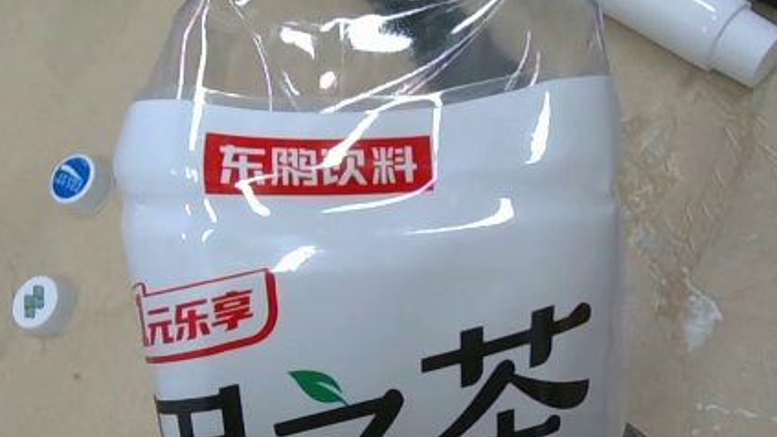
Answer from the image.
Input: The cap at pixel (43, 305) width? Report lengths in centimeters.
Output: 3 cm
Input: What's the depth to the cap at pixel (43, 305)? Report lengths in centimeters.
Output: 37 cm
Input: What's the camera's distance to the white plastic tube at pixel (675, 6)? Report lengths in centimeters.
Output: 30 cm
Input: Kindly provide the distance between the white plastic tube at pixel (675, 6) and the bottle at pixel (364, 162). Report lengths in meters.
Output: 0.26 m
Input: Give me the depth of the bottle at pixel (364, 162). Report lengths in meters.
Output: 0.08 m
